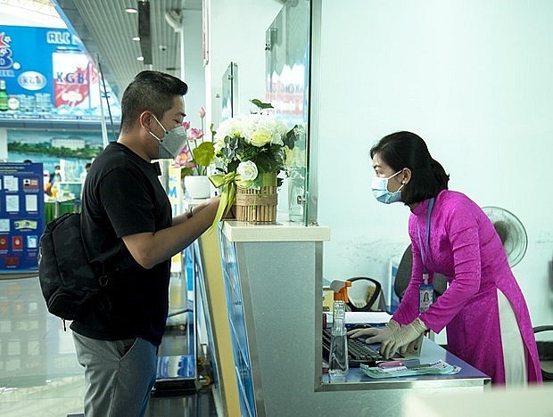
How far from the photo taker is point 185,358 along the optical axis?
4.71 meters

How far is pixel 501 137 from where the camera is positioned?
17.1 ft

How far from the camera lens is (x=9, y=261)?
32.2ft

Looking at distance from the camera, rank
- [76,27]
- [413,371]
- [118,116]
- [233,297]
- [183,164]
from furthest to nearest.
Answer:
1. [118,116]
2. [76,27]
3. [183,164]
4. [233,297]
5. [413,371]

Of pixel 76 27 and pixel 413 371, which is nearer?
pixel 413 371

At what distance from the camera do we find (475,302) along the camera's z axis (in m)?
2.48

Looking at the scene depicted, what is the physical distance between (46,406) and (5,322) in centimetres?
284

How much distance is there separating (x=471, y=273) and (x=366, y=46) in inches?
130

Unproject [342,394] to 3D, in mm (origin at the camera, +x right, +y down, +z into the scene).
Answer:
(217, 607, 1989)

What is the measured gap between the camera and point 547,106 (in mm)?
5195

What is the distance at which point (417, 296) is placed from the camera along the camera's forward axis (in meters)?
2.50

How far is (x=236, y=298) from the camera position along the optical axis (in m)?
2.24

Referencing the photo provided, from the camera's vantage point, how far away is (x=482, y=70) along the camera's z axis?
16.9 feet

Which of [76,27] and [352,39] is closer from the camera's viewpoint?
[352,39]

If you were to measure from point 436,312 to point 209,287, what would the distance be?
129 cm

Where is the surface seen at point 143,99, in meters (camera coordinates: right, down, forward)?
(-0.48, -0.39, 2.17)

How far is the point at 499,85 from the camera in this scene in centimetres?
517

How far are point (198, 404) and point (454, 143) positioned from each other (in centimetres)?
302

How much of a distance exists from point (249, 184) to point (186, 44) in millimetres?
6348

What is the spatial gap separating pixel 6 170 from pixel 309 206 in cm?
902

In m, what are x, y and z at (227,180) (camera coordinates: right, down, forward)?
(-0.17, -0.10, 2.15)

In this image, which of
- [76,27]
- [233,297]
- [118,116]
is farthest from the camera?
[118,116]

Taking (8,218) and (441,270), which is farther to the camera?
(8,218)
